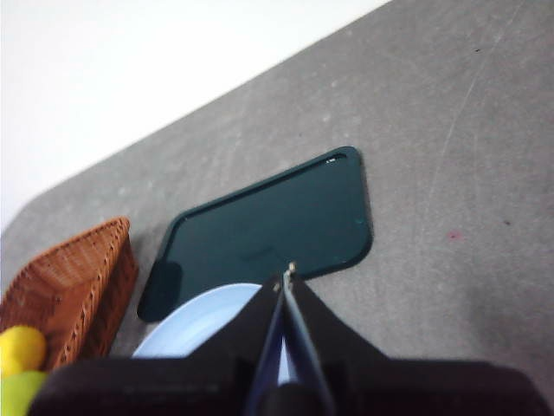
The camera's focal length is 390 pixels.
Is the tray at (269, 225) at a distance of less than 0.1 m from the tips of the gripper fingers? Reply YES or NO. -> NO
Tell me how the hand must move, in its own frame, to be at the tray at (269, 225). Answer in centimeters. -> Left: 1.5 cm, down: 9.5 cm, forward: 27.1 cm
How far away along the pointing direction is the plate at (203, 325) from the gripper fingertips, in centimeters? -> About 18.7 cm
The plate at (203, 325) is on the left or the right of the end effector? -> Left
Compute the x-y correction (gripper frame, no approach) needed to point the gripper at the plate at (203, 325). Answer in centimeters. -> Left: 7.3 cm, down: 15.6 cm
